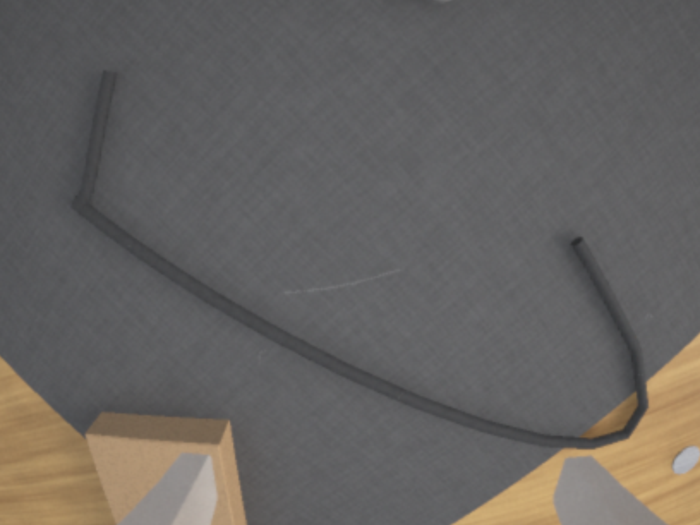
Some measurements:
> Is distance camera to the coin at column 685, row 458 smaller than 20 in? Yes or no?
Yes.
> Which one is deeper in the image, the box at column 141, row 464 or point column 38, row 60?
box at column 141, row 464
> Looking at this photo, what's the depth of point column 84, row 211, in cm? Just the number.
18.7
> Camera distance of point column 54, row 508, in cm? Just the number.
24.3
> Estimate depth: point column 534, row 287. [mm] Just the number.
200
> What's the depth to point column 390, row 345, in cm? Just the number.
20.8
